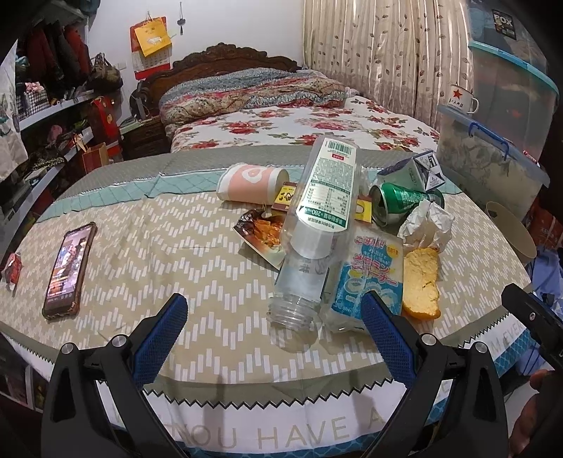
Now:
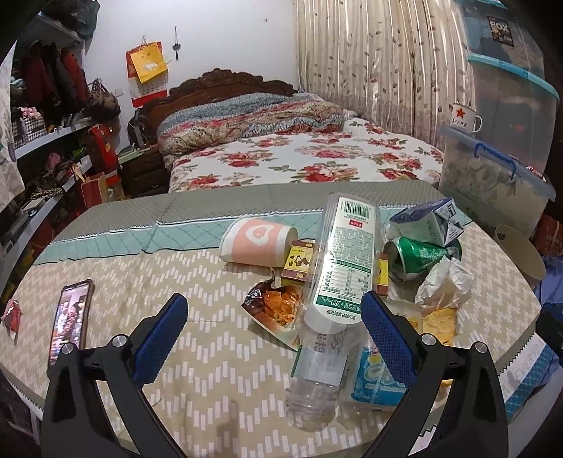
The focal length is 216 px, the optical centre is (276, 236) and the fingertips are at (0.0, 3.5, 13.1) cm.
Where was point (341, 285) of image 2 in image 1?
[322, 199]
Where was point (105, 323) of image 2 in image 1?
[105, 255]
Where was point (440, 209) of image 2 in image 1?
[421, 157]
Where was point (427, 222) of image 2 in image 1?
[408, 170]
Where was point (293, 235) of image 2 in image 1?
[284, 177]
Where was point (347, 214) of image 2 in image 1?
[331, 149]
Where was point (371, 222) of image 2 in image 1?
[352, 157]
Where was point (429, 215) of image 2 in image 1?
[410, 163]
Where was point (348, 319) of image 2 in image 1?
[327, 227]
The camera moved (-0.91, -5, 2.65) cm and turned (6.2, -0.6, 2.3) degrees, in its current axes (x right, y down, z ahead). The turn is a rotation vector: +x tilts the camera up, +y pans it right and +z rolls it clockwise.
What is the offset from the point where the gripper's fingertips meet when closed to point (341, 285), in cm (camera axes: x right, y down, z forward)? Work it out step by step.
Same point in image 1: (322, 199)
Lens distortion: small
Corrected for the turn = (322, 199) rotated by (-6.2, 0.6, -2.3) degrees = (323, 221)
Parallax in y = 221 − 285 = -64 px
Pixels from centre = 221 − 236 = -15 px
Depth = (focal length × move down − pixels from centre × move ahead) ÷ parallax = (216 × (-5) − (-15) × 2.65) ÷ (-64) = (-1080 − (-39.75)) ÷ (-64) = -1040.25 ÷ (-64) = 16.3 cm
Right of the camera ≈ 5.2 cm
Down from the camera ≈ 3.8 cm
From the fingertips = (right, down, depth) − fingertips = (5.2, 3.8, 16.3) − (0.0, 3.5, 13.1) = (5.2, 0.3, 3.2) cm
Would the fingertips close on that exact spot? no
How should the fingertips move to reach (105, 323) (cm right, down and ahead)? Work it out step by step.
Same point in image 1: (105, 255)
Lens distortion: too large to triangulate
Estimated depth ≈ 19.4 cm
Right of the camera ≈ -21.6 cm
Down from the camera ≈ 11.0 cm
From the fingertips = (right, down, depth) − fingertips = (-21.6, 11.0, 19.4) − (0.0, 3.5, 13.1) = (-21.6, 7.5, 6.3) cm
Would the fingertips close on that exact spot? no
